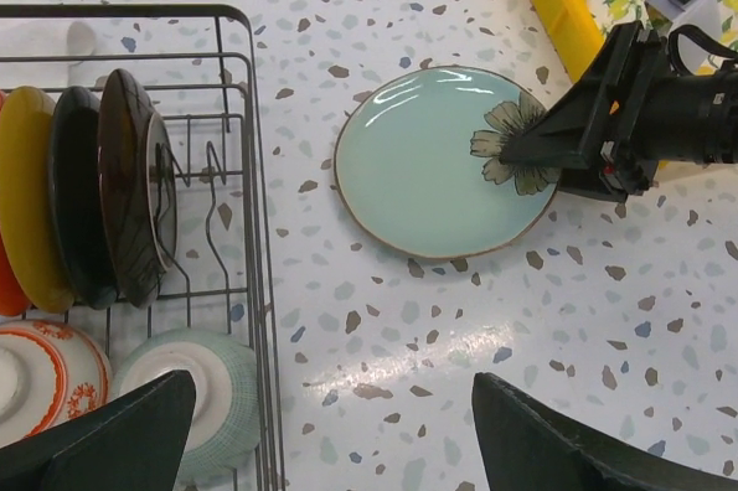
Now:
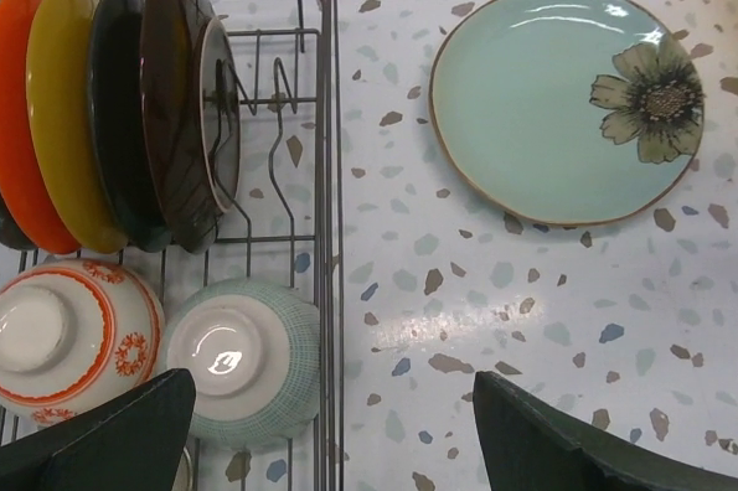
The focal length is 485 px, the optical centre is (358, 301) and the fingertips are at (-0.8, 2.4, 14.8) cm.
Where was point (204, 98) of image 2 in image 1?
[150, 175]
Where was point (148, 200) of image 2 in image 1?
[101, 263]
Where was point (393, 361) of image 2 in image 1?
[323, 393]
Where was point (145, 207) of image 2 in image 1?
[96, 270]
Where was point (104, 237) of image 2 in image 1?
[53, 298]
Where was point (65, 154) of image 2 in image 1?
[26, 226]
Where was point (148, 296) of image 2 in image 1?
[95, 350]
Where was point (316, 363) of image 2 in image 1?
[255, 397]
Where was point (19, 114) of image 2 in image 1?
out of view
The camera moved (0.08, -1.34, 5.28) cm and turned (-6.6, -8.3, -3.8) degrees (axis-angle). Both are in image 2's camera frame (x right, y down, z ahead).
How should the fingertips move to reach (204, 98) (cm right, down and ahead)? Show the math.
Match in image 1: (150, 175)
Lens distortion: small
Without the rotation = (150, 175) rotated by (6.6, 8.3, 3.8) degrees = (233, 110)
Shift in x = 233 - 204 = 29 px
Pixels from centre = 233 - 358 = -125 px
Depth = (focal length * move right - pixels from centre * move ahead) / shift = (485 * 0.08 - (-125) * 5.28) / 29 = (38.8 - (-660)) / 29 = 698.8 / 29 = 24.1 cm
Right of the camera = (x - centre x) * depth / focal length = (204 - 358) * 24.1 / 485 = -7.7 cm
Down from the camera = (y - centre y) * depth / focal length = (98 - 301) * 24.1 / 485 = -10.1 cm
Offset = (right, down, depth) - fingertips = (-7.7, -10.1, 24.1) - (-0.8, 2.4, 14.8) = (-6.9, -12.5, 9.3) cm
Between the fingers? no
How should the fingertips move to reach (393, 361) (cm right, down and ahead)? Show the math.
Match in image 1: (323, 393)
Lens distortion: small
Without the rotation = (323, 393) rotated by (6.6, 8.3, 3.8) degrees = (389, 336)
Shift in y = 336 - 361 = -25 px
Pixels from centre = 336 - 301 = 35 px
Depth = (focal length * move down - pixels from centre * move ahead) / shift = (485 * (-1.34) - 35 * 5.28) / (-25) = (-649.9 - 184.8) / (-25) = -834.7 / (-25) = 33.4 cm
Right of the camera = (x - centre x) * depth / focal length = (393 - 358) * 33.4 / 485 = 2.4 cm
Down from the camera = (y - centre y) * depth / focal length = (361 - 301) * 33.4 / 485 = 4.1 cm
Offset = (right, down, depth) - fingertips = (2.4, 4.1, 33.4) - (-0.8, 2.4, 14.8) = (3.2, 1.7, 18.6) cm
Between the fingers? no
